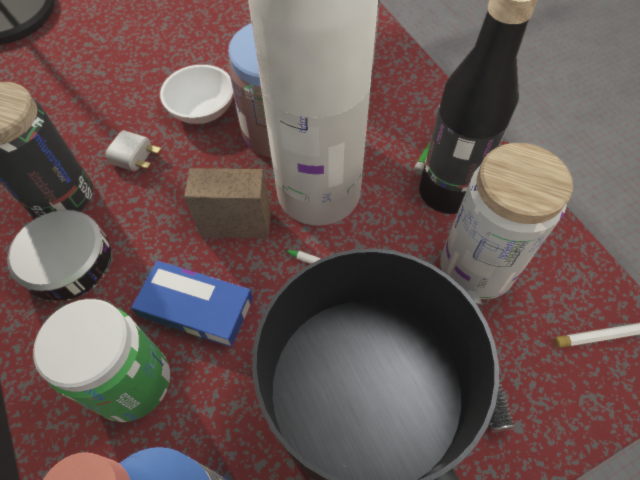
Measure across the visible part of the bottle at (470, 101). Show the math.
True size ~ 5.7 cm
Endpoints: (443, 94), (513, 112)
Apparent size = sqrt((513 - 443)**2 + (112 - 94)**2) = 72 px
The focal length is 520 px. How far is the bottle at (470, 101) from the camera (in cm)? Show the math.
Distance = focal length * true size / apparent size = 520 * 5.7 / 72 = 41.2 cm
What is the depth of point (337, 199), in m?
0.490
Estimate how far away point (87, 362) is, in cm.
34.3
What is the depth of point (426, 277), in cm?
40.5
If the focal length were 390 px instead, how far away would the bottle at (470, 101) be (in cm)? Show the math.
Distance = focal length * true size / apparent size = 390 * 5.7 / 72 = 30.9 cm
